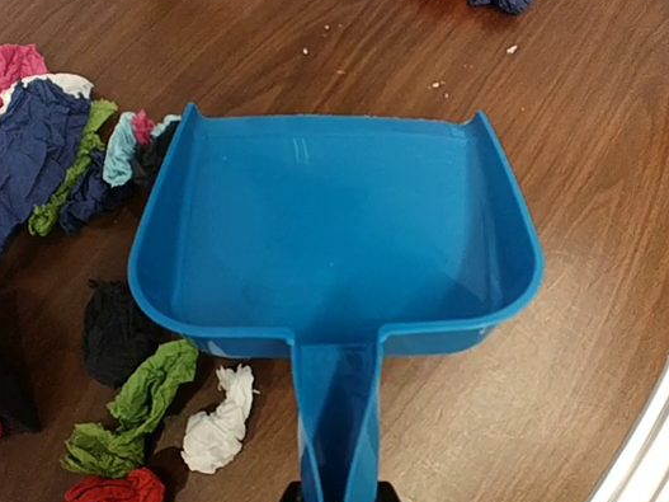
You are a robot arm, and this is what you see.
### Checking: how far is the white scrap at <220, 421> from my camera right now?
Measured from the camera, the white scrap at <220, 421> is 169mm away.

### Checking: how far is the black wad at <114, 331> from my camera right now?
Measured from the camera, the black wad at <114, 331> is 178mm away.

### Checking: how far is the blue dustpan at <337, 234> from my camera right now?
Measured from the camera, the blue dustpan at <337, 234> is 143mm away.

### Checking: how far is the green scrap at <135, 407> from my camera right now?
Measured from the camera, the green scrap at <135, 407> is 163mm away.

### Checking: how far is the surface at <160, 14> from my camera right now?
Measured from the camera, the surface at <160, 14> is 235mm away.

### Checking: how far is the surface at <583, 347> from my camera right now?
Measured from the camera, the surface at <583, 347> is 191mm away.

